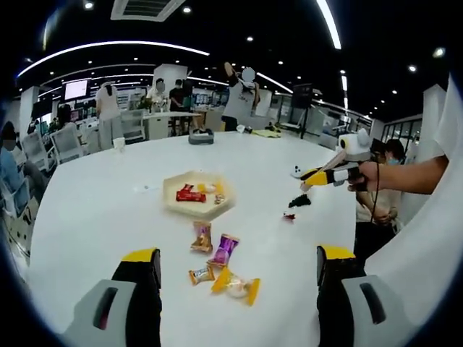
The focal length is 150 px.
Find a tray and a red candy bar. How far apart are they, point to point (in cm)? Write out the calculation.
Tray: at (193, 210), depth ≈ 34.3 cm
Red candy bar: at (184, 195), depth ≈ 40.2 cm
Gap in the image plane ≈ 5.0 cm
Depth gap = 40.2 − 34.3 = 5.9 cm
Straight-line distance = √(gap in the image plane² + depth gap²) = √(5.0² + 5.9²) = 7.7 cm
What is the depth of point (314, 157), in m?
1.076
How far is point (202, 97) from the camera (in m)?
5.181
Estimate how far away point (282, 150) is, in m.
1.082
